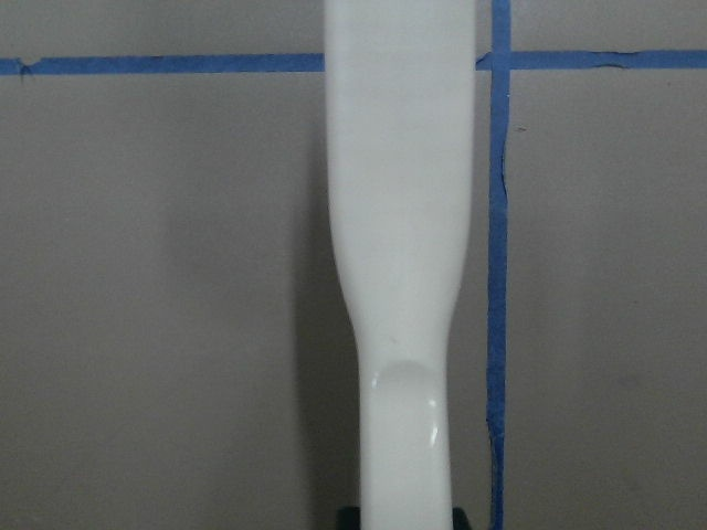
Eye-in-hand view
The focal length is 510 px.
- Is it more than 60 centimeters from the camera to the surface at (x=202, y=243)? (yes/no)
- No.
